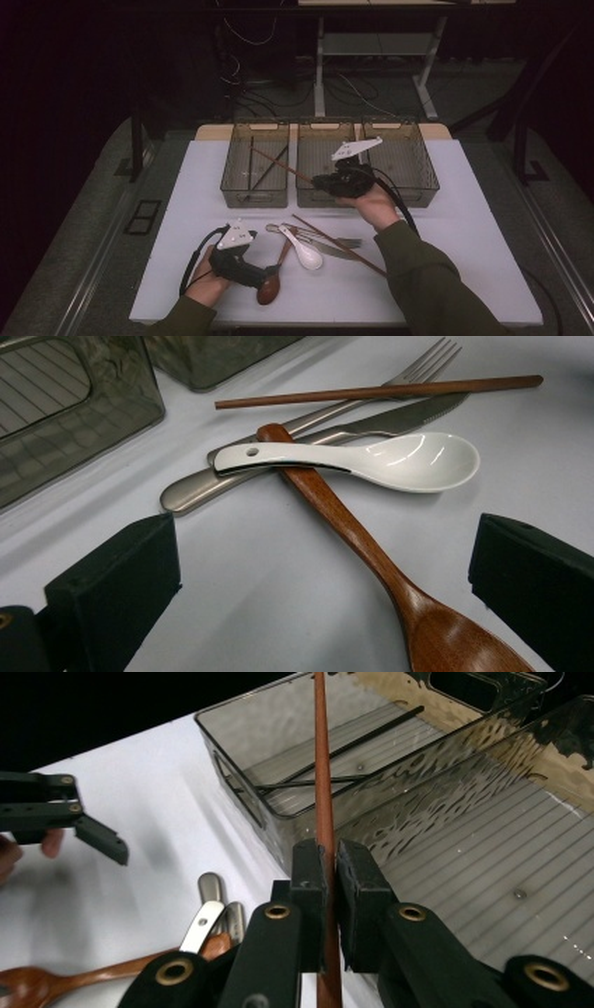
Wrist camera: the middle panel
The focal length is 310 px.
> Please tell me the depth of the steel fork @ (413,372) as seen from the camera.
239 mm
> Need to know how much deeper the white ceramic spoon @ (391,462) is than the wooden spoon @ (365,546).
34 mm
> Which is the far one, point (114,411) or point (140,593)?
point (114,411)
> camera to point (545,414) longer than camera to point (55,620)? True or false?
true
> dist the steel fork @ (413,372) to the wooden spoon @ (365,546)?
177 mm
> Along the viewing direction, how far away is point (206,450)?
173 mm
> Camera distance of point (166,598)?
77 mm
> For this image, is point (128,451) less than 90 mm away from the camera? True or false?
false
